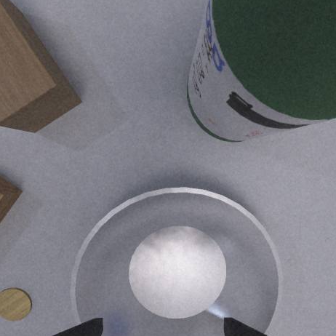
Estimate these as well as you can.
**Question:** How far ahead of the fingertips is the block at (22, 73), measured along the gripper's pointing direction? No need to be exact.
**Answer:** 2 cm

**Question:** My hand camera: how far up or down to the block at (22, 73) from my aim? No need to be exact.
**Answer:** 13 cm up

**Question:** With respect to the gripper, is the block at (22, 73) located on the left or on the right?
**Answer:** left

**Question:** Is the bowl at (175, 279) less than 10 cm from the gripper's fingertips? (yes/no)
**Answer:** yes

